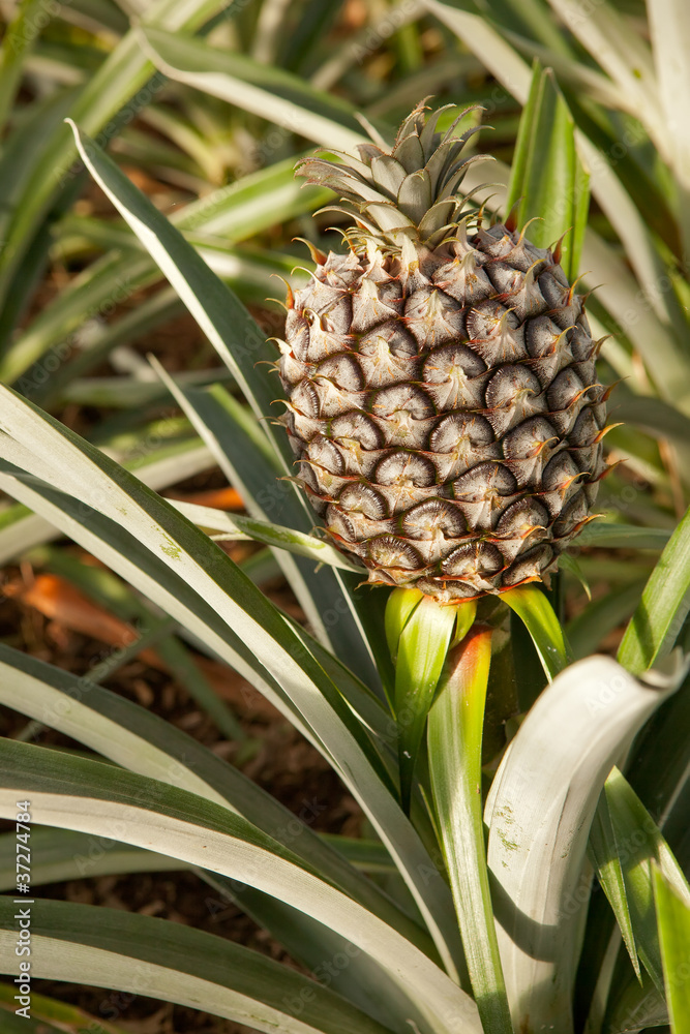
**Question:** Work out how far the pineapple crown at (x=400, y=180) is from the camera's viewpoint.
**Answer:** Around 44.0 cm.

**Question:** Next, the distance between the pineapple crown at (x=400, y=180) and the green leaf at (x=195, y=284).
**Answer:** Around 10.4 cm.

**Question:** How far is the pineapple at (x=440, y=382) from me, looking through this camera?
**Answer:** Around 41.7 cm.

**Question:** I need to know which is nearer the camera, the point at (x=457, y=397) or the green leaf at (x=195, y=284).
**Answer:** The point at (x=457, y=397).

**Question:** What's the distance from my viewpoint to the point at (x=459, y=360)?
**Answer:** Around 41.7 cm.

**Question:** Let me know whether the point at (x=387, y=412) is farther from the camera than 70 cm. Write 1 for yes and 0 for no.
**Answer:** 0

